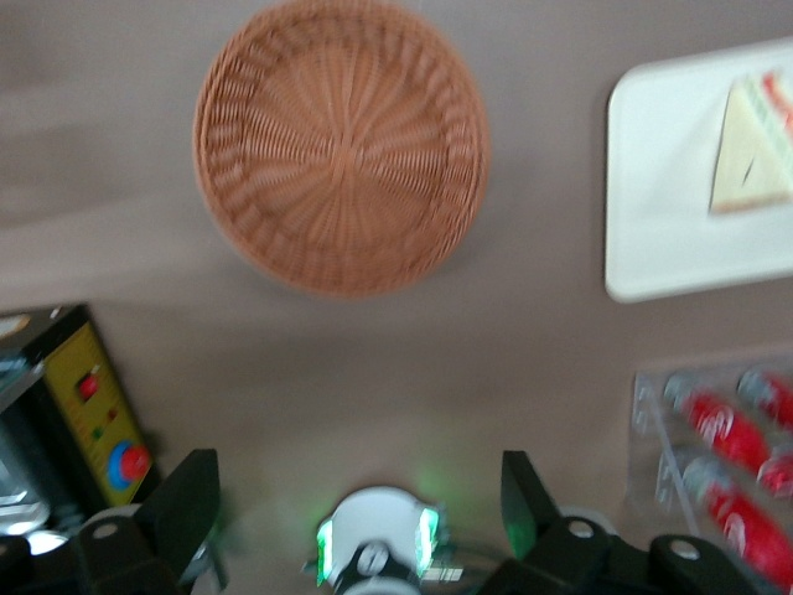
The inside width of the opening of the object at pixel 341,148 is 27.6 centimetres.
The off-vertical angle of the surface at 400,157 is 89 deg.
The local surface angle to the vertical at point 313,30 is 30 deg.
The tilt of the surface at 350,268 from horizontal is 47 deg.
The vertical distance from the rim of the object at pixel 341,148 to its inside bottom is 4.4 centimetres.
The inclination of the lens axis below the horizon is 66 deg.
